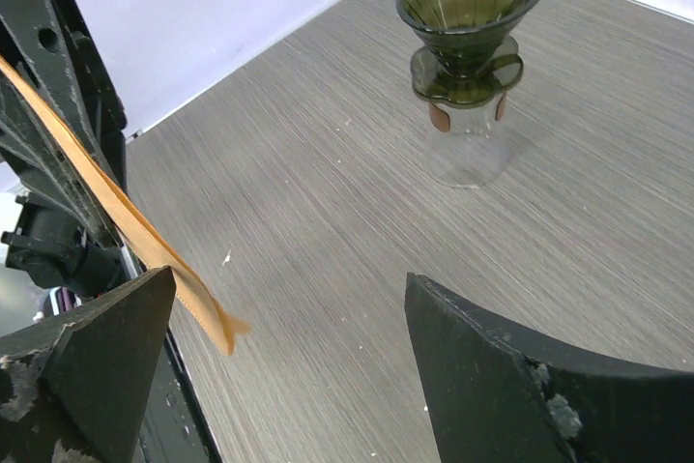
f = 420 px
> Please indicate whether the brown paper coffee filter at <152, 248> is to the left or right of the robot's gripper in the image.
left
> Getting the dripper at <468, 63> to the brown paper coffee filter at <152, 248> means moving it which way on screen, right or left?
left
> To end up at the dripper at <468, 63>, does the brown paper coffee filter at <152, 248> have to move farther from the camera or closer to it?
farther
> To get the brown paper coffee filter at <152, 248> onto the dripper at <468, 63>, is the required image direction down or up?
up
